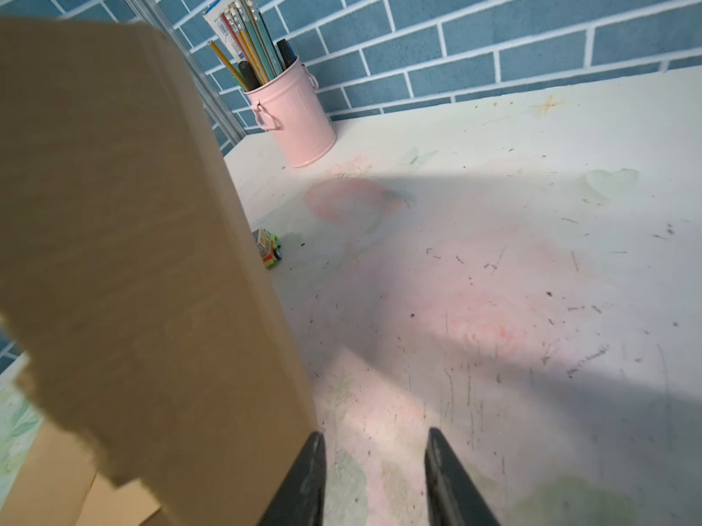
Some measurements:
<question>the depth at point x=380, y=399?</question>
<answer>20.1 centimetres.</answer>
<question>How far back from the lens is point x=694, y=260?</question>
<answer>16.7 centimetres.</answer>
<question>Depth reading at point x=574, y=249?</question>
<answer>20.5 centimetres.</answer>
